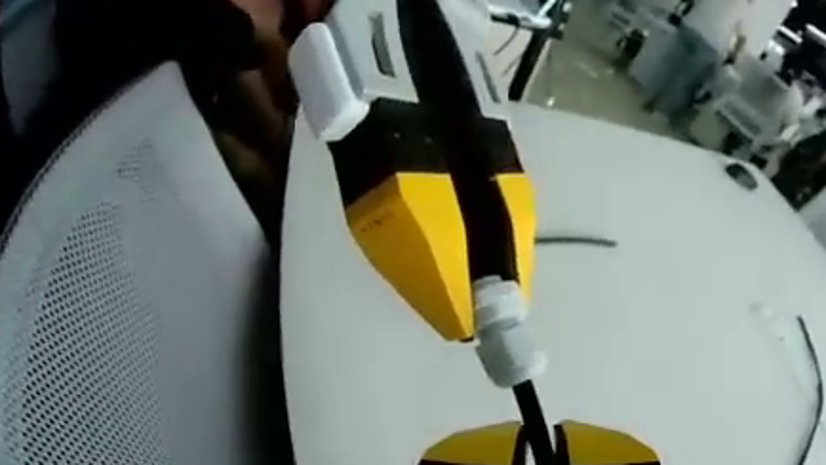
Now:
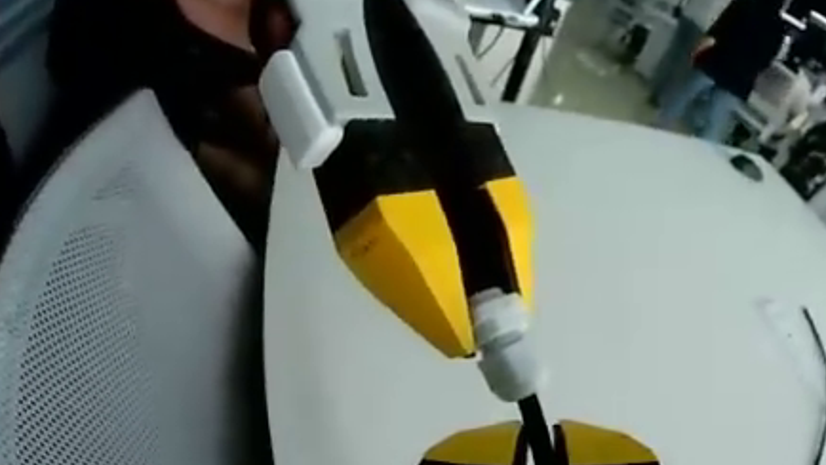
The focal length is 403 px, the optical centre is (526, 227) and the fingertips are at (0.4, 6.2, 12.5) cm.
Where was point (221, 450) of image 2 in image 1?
[235, 443]
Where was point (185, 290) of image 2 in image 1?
[199, 277]
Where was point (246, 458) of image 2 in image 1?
[259, 452]
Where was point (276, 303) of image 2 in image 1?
[293, 296]
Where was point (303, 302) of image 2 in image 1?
[320, 291]
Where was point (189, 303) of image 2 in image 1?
[204, 291]
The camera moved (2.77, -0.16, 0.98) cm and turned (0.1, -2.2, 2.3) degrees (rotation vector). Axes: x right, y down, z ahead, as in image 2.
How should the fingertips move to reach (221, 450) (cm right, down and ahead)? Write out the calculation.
Same point in image 1: (235, 443)
Lens distortion: too large to triangulate
Depth ≈ 17.8 cm
Right of the camera ≈ -20.2 cm
Down from the camera ≈ 14.8 cm
Offset = (right, down, depth) - fingertips = (-20.2, 14.8, 17.8) - (0.4, 6.2, 12.5) = (-20.6, 8.6, 5.3) cm
Between the fingers? no
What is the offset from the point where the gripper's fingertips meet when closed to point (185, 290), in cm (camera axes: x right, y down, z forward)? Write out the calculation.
Same point in image 1: (199, 277)
Lens distortion: too large to triangulate
Depth ≈ 21.3 cm
Right of the camera ≈ -24.9 cm
Down from the camera ≈ 4.6 cm
Offset = (right, down, depth) - fingertips = (-24.9, 4.6, 21.3) - (0.4, 6.2, 12.5) = (-25.3, -1.6, 8.8) cm
Between the fingers? no
